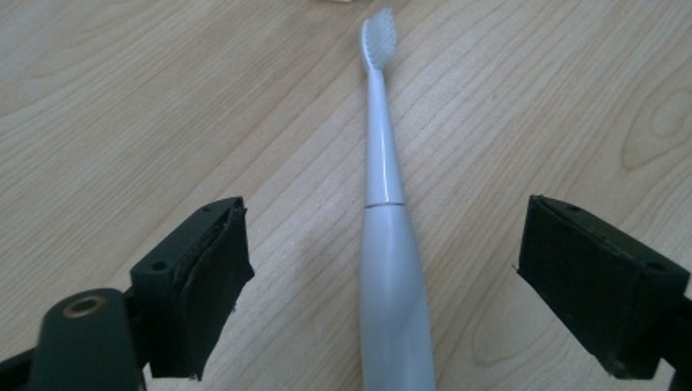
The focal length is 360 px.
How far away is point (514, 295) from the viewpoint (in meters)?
0.139

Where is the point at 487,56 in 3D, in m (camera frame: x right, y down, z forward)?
(0.063, -0.063, 0.158)

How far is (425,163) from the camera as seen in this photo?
152 mm

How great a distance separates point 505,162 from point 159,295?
5.38 inches

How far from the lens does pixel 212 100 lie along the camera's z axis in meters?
0.164

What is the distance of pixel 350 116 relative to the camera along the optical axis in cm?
15.8

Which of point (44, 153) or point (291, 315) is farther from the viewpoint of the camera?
point (44, 153)

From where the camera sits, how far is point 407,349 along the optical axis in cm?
12.0

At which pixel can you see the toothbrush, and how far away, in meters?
[384,202], 0.134 meters

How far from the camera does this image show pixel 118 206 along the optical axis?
0.157 metres

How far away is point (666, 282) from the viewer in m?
0.062

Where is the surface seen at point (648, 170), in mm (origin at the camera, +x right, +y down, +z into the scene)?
(124, -11, 144)

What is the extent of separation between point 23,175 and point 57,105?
3.6 centimetres

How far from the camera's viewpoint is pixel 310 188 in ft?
0.501

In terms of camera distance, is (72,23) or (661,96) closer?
(661,96)

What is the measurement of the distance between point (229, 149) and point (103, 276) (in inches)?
3.02

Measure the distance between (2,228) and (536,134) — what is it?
0.788 feet
